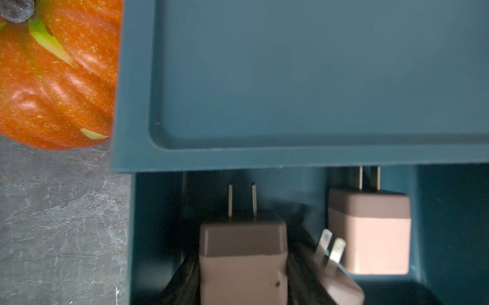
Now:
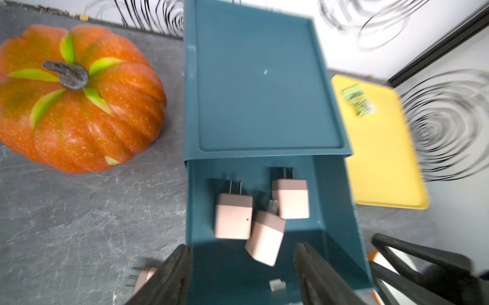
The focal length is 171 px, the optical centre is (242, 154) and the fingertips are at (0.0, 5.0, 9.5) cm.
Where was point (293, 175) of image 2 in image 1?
[378, 182]
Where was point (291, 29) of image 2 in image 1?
out of view
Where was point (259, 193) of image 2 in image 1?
[301, 207]
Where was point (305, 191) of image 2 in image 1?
[406, 222]
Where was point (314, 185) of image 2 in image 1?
[415, 201]
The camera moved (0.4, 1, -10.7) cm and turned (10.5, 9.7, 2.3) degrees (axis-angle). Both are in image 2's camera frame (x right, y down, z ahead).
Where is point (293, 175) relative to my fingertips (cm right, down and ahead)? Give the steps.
Match in image 1: (378, 182)
Lens distortion: small
With the camera's turn undone = (378, 182) rotated by (-10.5, -9.7, -2.3) degrees = (342, 206)
Shift in x = 342 - 293 = 49 px
Pixels from centre = 342 - 242 = 100 px
Depth = (focal length * move right - pixels from centre * move ahead) / shift = (171 * 0.4 - 100 * (-10.7)) / 49 = (68.4 - (-1070)) / 49 = 1138.4 / 49 = 23.2 cm
Right of the camera ≈ 6.9 cm
Down from the camera ≈ 2.7 cm
Offset = (right, down, depth) - fingertips = (6.9, 2.7, 23.2) - (0.0, 5.0, 9.5) = (6.9, -2.3, 13.7) cm
Between the fingers? no
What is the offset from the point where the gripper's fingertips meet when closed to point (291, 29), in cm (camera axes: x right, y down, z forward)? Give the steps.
Match in image 1: out of view, so can't triangulate
Depth by eye ≈ 23.8 cm
Right of the camera ≈ 6.8 cm
Down from the camera ≈ -16.3 cm
Offset = (right, down, depth) - fingertips = (6.8, -16.3, 23.8) - (0.0, 5.0, 9.5) = (6.8, -21.3, 14.3) cm
Between the fingers? no
